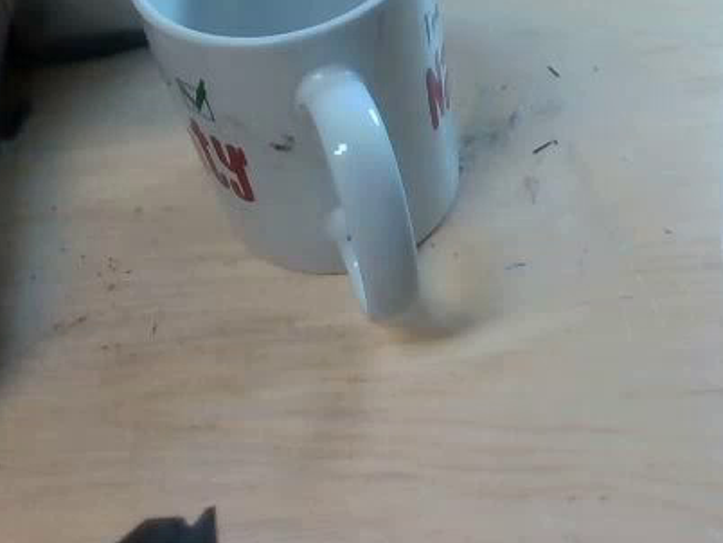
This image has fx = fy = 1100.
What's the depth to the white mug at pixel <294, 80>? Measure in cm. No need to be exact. Approx. 29 cm
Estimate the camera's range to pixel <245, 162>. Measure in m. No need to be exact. Approx. 0.32 m
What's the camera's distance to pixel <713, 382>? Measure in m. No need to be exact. Approx. 0.31 m
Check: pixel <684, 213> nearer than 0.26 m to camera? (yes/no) No
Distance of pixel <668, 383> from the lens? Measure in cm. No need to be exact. Approx. 31 cm
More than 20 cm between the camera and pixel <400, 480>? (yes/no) Yes
